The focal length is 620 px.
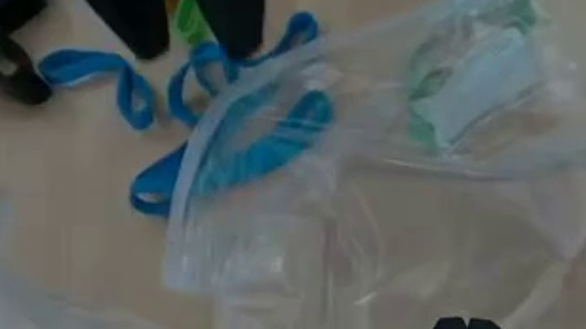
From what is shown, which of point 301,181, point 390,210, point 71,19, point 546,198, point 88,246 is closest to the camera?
point 546,198

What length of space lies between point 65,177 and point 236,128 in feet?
0.26

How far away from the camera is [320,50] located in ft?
0.82

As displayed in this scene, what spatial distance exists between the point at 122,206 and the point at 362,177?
99 millimetres

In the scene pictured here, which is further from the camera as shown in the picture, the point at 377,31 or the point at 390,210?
the point at 377,31

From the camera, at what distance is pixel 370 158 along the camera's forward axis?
221 millimetres

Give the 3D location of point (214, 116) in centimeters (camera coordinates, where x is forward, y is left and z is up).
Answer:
(25.8, 3.0, 1.8)

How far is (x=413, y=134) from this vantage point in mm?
218

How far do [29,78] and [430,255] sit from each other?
200 millimetres

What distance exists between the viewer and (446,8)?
23.5 centimetres

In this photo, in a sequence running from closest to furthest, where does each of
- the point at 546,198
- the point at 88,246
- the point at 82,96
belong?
1. the point at 546,198
2. the point at 88,246
3. the point at 82,96

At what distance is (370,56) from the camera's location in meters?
0.24

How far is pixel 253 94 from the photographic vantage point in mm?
254

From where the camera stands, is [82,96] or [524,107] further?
[82,96]

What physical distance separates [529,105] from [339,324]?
98 millimetres

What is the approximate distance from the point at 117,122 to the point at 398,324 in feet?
0.50

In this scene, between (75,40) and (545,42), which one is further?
(75,40)

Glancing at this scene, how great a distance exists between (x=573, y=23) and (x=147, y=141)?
0.563ft

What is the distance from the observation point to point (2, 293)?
0.870 ft

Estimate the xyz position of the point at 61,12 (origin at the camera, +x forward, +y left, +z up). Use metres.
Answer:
(0.325, 0.106, 0.070)

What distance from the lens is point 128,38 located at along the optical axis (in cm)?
19.9

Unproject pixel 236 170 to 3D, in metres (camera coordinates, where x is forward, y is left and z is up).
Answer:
(0.242, 0.020, -0.003)

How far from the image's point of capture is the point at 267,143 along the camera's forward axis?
241mm
